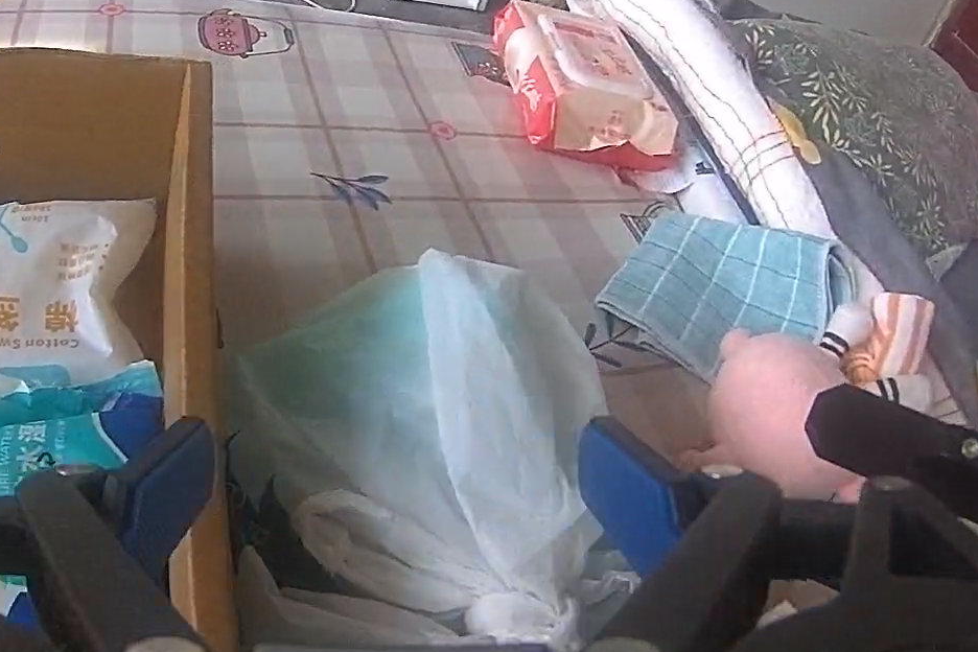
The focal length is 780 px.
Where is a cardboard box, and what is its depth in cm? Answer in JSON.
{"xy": [191, 206], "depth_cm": 27.5}
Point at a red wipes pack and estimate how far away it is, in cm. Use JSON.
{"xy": [578, 91], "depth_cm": 54.9}
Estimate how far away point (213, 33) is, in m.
0.585
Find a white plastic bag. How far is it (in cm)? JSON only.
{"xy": [442, 373], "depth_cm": 26.7}
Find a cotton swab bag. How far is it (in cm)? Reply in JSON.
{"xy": [55, 279], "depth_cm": 33.2}
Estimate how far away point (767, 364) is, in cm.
37.3
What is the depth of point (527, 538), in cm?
22.9
